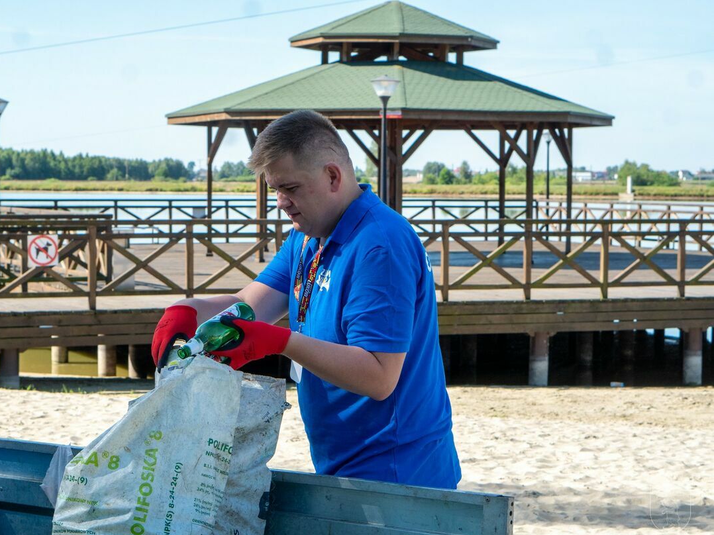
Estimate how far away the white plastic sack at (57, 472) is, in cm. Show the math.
Edges: (68, 445), (48, 500)
Actual span ≈ 17.0 cm
Span in pixels = √((68 - 48)² + (500 - 445)²) = 59 px
Focal length ≈ 1000 px
Depth = focal length · actual span / span in pixels = 1000 · 17.0 / 59 = 288.1 cm
